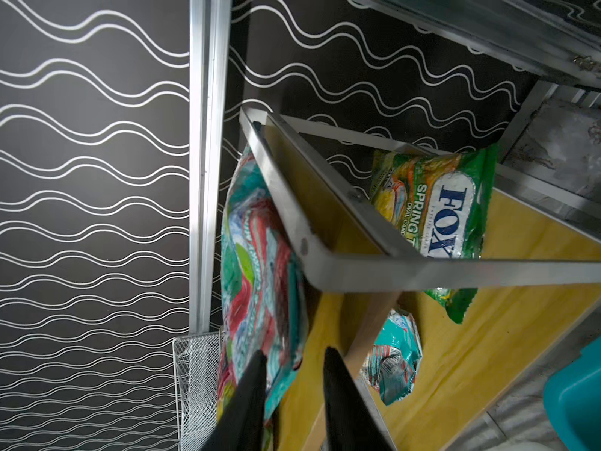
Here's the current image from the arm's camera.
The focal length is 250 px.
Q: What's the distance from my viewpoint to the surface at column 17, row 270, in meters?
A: 0.305 meters
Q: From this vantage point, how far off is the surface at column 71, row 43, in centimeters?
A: 19.8 centimeters
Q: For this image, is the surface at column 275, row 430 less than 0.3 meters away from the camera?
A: Yes
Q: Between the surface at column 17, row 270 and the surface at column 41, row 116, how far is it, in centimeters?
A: 20.4 centimeters
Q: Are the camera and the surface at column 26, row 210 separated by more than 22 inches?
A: No
